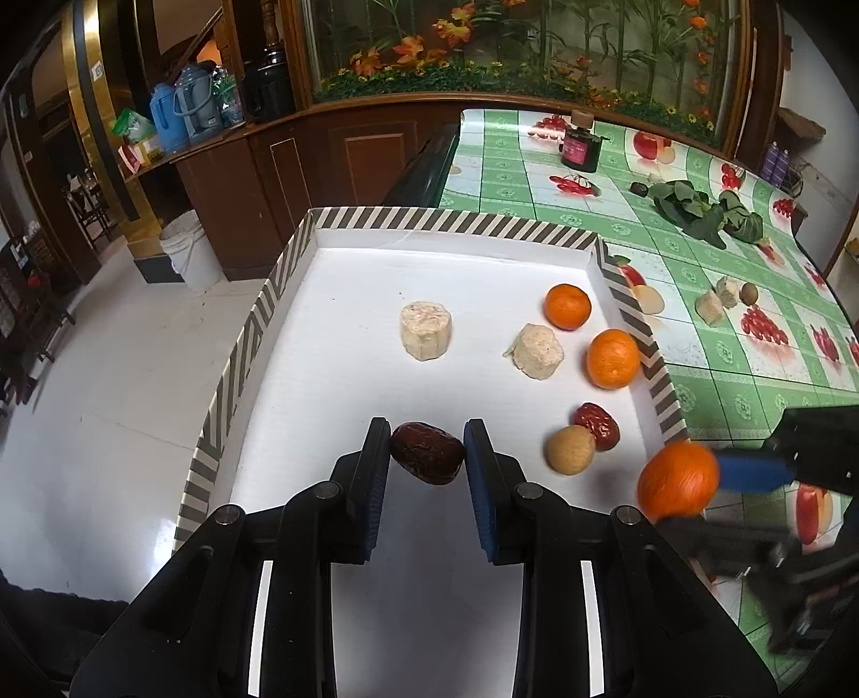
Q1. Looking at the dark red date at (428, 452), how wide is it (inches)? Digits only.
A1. 1.1

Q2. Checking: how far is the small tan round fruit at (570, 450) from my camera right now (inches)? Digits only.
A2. 5.4

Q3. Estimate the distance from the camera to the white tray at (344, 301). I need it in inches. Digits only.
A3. 8.4

